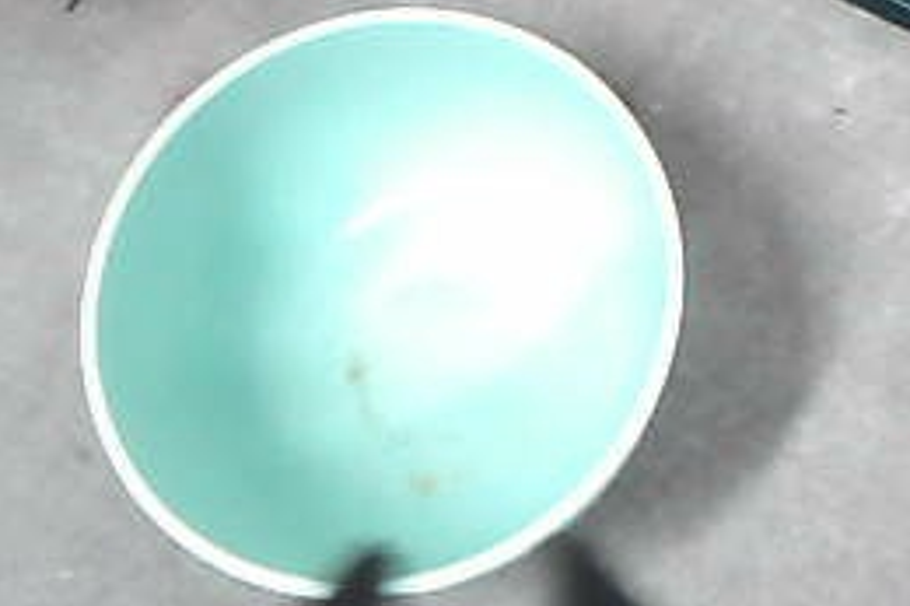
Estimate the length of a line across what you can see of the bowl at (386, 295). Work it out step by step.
Physical span ≈ 12.0 cm
Edges: (85, 303), (680, 303)
Span in the image = 680 − 85 = 595 px
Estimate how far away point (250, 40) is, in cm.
39.6
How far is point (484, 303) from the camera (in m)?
0.36
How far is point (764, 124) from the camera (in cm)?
35.7
